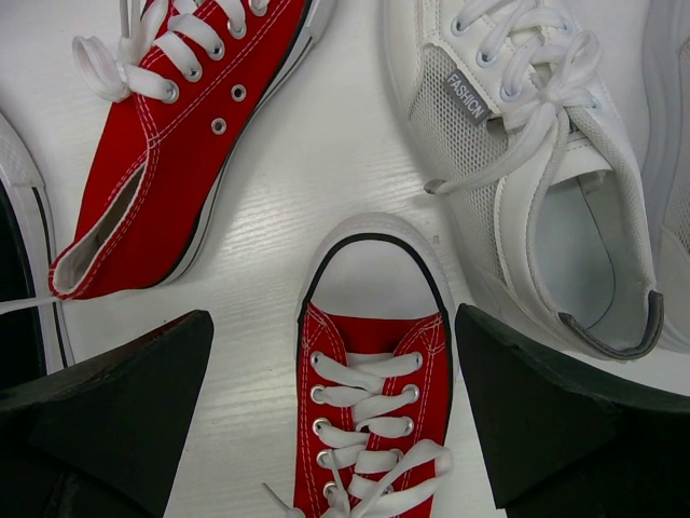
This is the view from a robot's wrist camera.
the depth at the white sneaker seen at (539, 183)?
6.8 inches

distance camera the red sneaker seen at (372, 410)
8.1 inches

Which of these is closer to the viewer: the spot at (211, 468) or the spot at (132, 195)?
The spot at (132, 195)

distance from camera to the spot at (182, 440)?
4.8 inches

